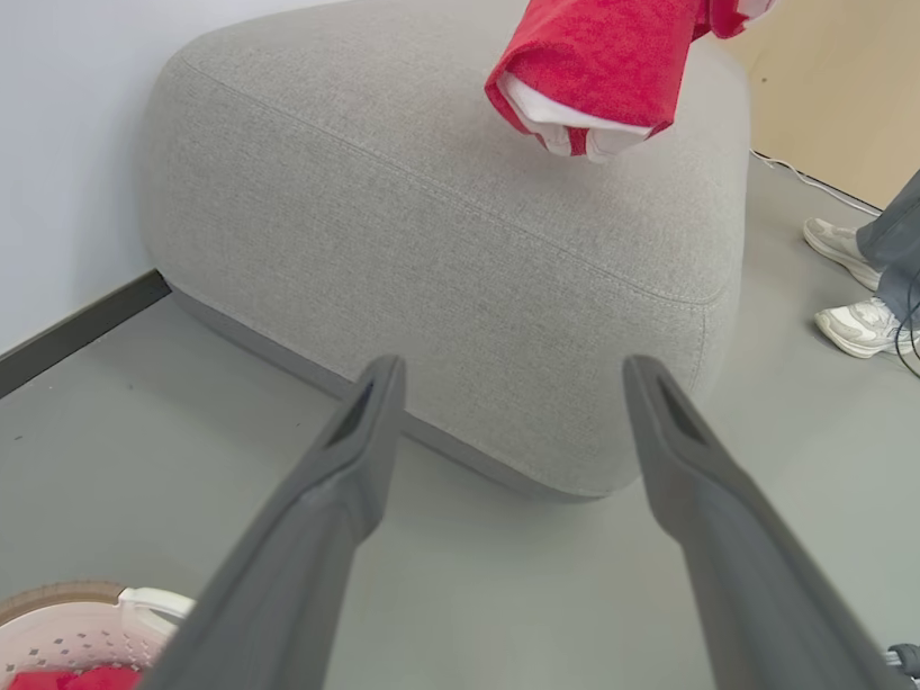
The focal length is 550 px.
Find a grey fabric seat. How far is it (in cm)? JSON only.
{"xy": [373, 226], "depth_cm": 42.6}
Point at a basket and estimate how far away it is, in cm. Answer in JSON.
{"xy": [73, 626], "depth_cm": 30.3}
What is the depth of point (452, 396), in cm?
48.2
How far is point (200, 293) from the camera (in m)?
0.520
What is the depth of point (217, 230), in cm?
47.0
